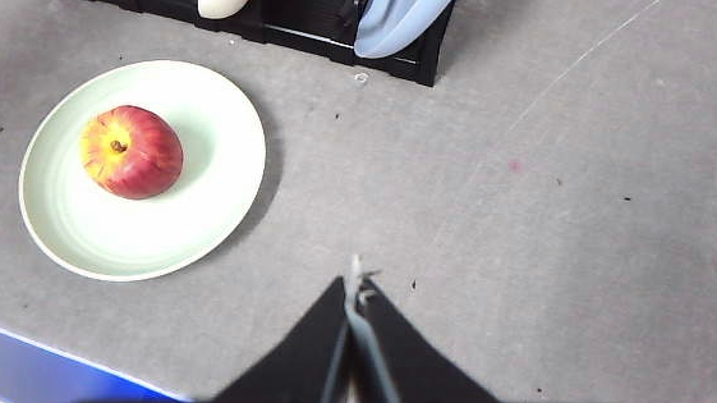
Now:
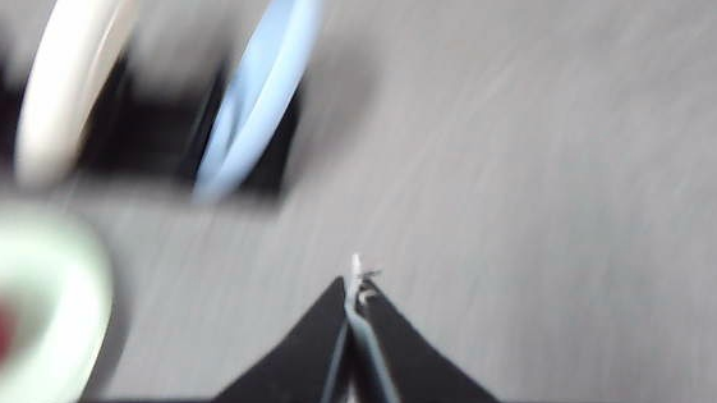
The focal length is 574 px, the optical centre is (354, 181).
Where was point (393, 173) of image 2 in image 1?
[555, 63]
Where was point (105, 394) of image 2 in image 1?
[257, 228]
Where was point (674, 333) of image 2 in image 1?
out of view
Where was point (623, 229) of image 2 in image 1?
out of view
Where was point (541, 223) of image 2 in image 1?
[712, 140]
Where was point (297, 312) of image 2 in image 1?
[437, 188]
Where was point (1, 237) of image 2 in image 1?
[172, 71]
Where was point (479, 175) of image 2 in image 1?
[652, 79]
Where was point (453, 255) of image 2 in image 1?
[607, 158]
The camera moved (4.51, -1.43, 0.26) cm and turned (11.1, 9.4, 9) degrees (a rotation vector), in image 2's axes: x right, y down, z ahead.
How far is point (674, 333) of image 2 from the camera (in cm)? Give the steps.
In image 1: out of view, so can't triangulate
Depth ≈ 47.0 cm
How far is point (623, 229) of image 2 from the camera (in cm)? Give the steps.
In image 1: out of view, so can't triangulate
Depth ≈ 52.8 cm
